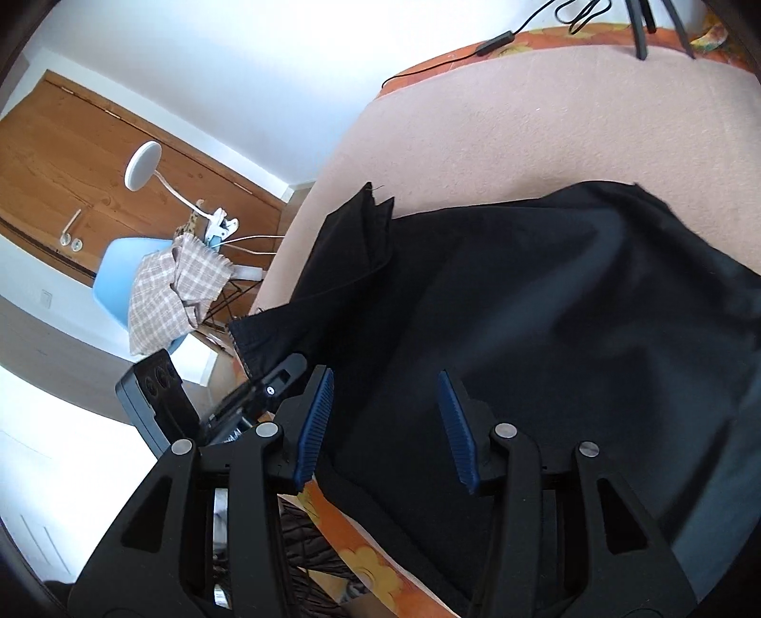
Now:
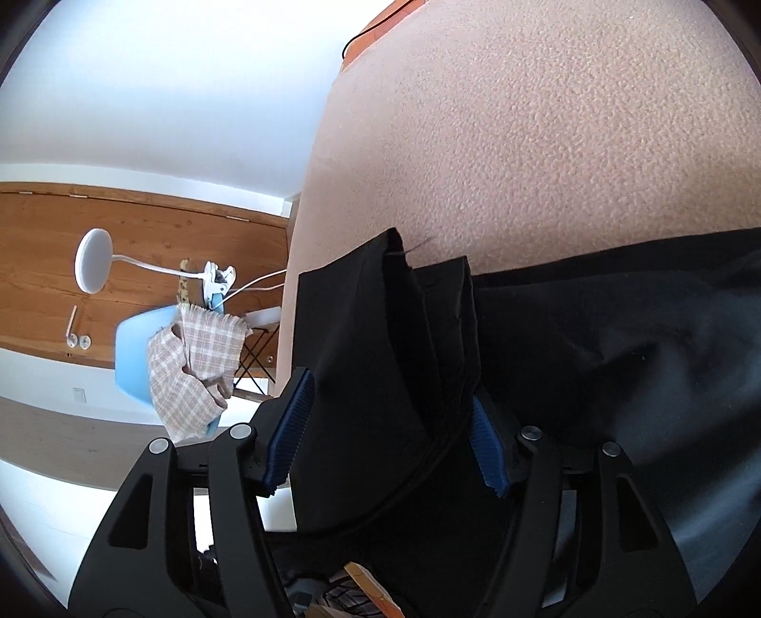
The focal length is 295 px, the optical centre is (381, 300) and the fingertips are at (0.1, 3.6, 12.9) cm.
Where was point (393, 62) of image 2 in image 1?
[410, 107]
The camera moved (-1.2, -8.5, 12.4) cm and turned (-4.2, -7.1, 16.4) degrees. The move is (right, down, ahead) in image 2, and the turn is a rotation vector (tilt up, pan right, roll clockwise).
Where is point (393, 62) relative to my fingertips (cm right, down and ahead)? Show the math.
Match in image 1: (410, 107)
Lens distortion: too large to triangulate
Estimated depth ≈ 20.3 cm
Right of the camera ≈ 1.1 cm
Down from the camera ≈ -21.6 cm
From the fingertips = (right, down, depth) - fingertips = (1.1, -21.6, 20.3) - (0.1, 3.6, 12.9) = (1.0, -25.2, 7.4) cm
Would closing now pinch that exact spot? no
